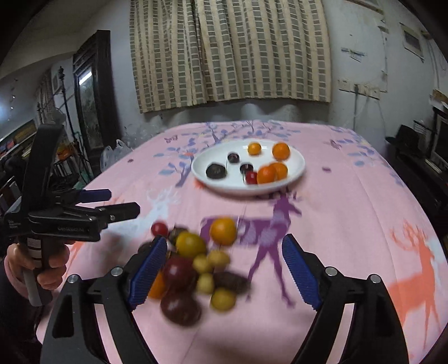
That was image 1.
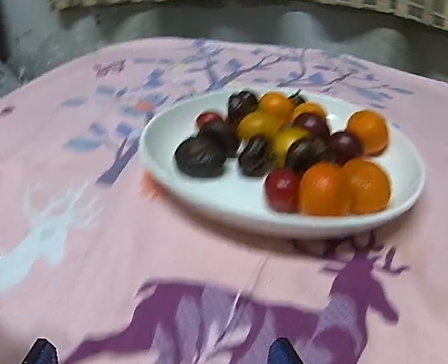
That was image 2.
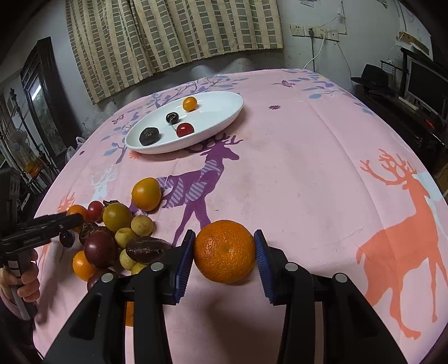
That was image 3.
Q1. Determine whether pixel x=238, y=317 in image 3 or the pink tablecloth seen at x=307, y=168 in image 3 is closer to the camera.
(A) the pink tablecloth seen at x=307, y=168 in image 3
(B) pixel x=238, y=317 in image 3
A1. B

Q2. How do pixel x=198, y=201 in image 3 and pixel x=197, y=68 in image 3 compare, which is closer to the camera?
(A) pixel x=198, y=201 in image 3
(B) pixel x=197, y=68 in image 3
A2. A

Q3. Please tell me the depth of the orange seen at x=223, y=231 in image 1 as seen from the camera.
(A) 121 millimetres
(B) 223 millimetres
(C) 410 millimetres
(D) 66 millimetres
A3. B

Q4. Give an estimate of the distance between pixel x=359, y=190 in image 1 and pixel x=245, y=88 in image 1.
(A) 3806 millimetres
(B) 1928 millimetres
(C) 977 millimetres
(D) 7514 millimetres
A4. C

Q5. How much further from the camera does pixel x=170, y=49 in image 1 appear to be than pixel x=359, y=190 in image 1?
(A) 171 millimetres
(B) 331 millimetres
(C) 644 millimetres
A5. C

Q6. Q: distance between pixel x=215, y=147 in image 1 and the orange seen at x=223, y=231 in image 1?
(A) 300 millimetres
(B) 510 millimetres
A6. A

